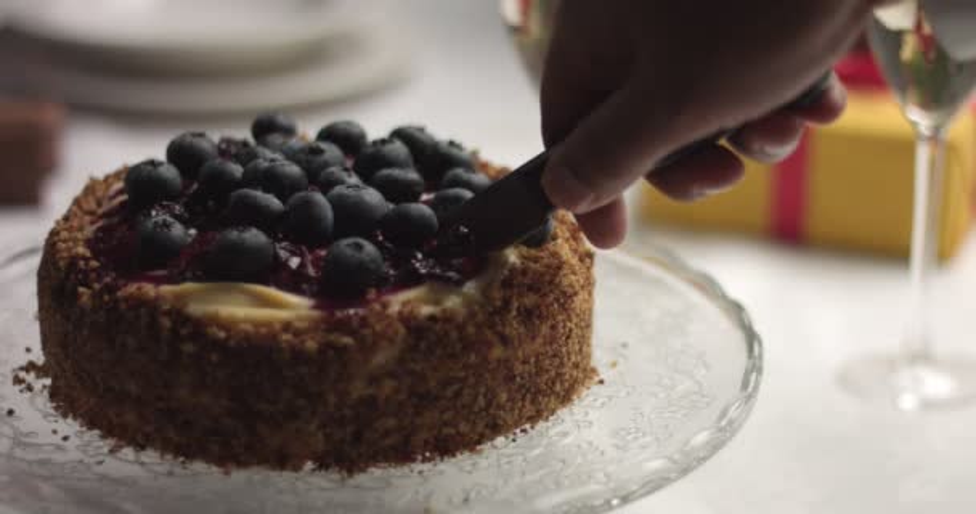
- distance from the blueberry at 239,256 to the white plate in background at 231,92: 0.443 metres
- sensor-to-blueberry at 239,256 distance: 0.635 metres
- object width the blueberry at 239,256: 0.022 metres
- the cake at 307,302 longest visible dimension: 0.178 metres
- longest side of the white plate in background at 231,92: 0.207 metres
